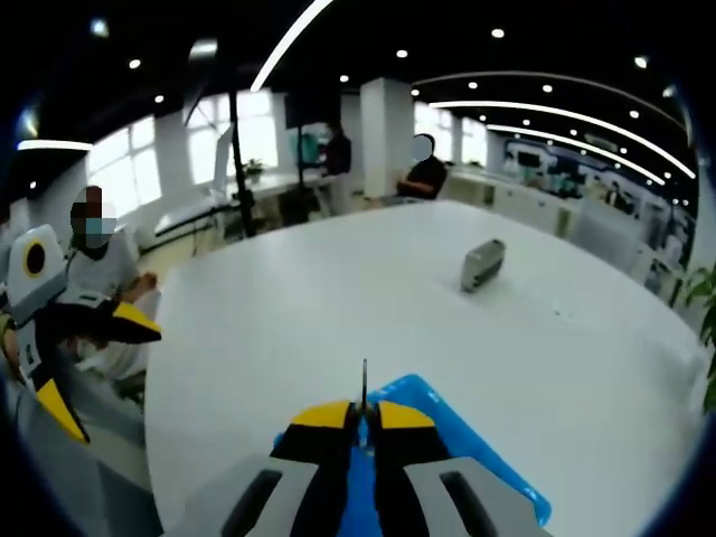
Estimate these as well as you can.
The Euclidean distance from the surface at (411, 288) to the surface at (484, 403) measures 226 millimeters.
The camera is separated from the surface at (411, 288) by 386 millimeters.
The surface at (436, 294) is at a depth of 369 millimeters.
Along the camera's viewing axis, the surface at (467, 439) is 128 millimeters out.
